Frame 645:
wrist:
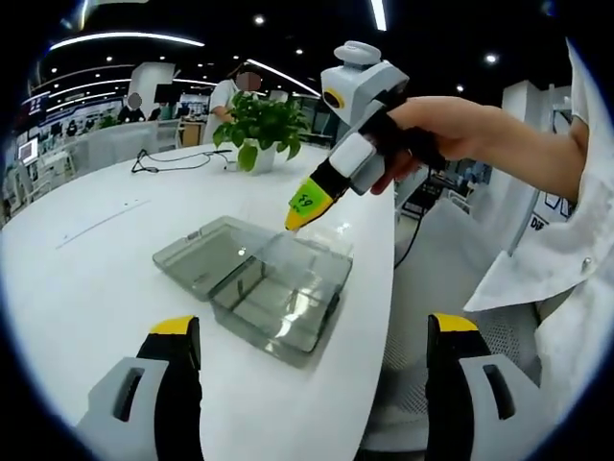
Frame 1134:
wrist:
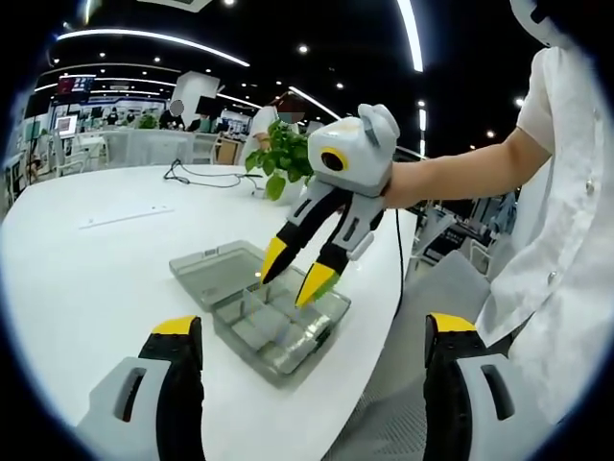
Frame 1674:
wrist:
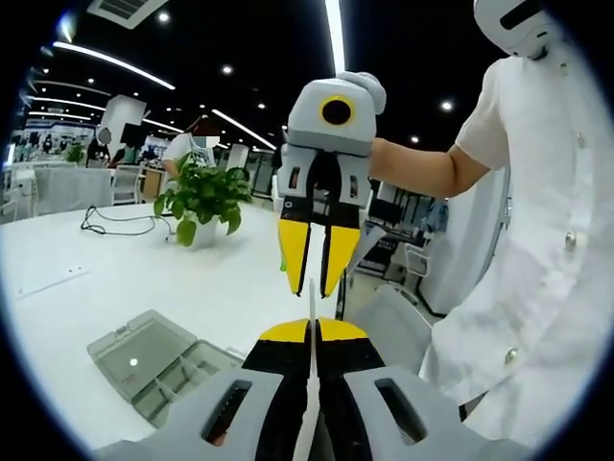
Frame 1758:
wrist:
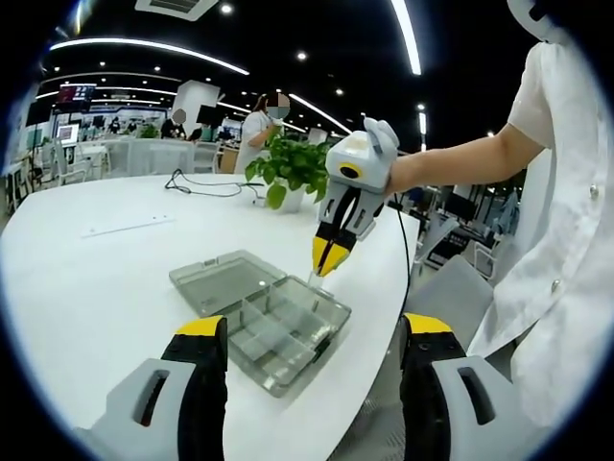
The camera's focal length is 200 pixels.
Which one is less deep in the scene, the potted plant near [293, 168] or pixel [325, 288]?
Pixel [325, 288].

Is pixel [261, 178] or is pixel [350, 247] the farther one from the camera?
Pixel [261, 178].

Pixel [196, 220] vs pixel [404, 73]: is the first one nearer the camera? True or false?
True.

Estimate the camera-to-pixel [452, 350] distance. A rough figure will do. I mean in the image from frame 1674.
Approximately 13 centimetres.

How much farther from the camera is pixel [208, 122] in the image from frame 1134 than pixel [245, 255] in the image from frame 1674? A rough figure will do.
235 centimetres.

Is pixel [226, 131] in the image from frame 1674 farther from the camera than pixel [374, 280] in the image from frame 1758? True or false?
True.

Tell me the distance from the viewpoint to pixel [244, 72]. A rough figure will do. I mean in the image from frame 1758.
Approximately 360 centimetres.

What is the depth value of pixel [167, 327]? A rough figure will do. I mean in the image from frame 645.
Approximately 7 centimetres.

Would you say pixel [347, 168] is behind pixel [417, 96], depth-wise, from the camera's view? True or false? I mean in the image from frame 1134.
False.

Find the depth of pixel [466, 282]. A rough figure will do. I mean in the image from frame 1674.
Approximately 165 centimetres.

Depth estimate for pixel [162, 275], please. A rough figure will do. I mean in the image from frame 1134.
Approximately 25 centimetres.

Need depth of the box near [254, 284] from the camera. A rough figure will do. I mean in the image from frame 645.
Approximately 26 centimetres.

